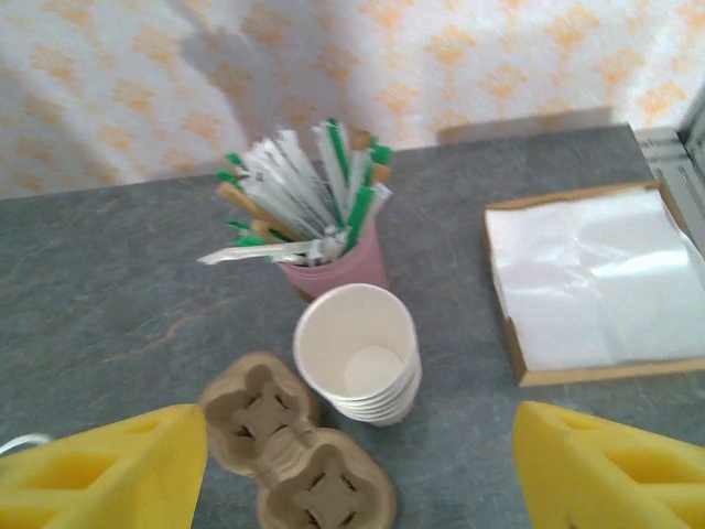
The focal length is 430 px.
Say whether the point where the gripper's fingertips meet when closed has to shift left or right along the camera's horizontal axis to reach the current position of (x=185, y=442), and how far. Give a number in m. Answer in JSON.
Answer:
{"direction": "left", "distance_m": 0.034}

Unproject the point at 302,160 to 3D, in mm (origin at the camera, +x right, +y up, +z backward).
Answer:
(-51, 94, -403)

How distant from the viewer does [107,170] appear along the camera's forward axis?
713 millimetres

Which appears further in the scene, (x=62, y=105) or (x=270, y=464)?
(x=62, y=105)

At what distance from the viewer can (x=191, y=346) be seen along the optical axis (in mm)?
557

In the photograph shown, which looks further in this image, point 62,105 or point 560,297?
point 62,105

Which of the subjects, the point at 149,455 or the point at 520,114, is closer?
the point at 149,455

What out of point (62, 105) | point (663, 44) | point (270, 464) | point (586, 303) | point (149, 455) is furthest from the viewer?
point (62, 105)

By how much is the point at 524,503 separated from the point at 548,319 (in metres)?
0.180

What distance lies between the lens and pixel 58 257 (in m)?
0.678

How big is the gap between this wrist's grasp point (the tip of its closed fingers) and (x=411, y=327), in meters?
0.225

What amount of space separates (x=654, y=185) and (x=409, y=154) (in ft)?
1.057

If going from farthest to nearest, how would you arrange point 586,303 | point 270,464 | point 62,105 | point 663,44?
1. point 62,105
2. point 663,44
3. point 586,303
4. point 270,464

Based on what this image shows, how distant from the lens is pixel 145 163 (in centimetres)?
69.8

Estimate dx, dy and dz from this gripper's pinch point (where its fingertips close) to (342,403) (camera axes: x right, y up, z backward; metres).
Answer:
(-0.011, -0.068, -0.218)

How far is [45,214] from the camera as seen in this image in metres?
0.736

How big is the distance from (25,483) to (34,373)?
2.148 ft

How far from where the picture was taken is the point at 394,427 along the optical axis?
46.4 centimetres

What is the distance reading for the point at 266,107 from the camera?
0.605 metres

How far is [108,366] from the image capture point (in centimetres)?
56.3

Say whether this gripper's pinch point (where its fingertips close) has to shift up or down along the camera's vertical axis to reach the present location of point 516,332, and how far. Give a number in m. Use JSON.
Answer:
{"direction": "down", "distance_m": 0.039}

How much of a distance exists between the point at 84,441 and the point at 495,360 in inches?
18.21

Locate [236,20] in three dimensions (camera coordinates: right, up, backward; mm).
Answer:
(-141, 281, -500)

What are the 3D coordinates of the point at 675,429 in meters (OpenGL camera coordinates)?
(0.311, -0.164, -0.417)

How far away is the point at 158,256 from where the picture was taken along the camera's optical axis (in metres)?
0.644

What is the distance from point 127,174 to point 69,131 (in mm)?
103

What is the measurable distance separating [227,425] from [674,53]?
0.684m
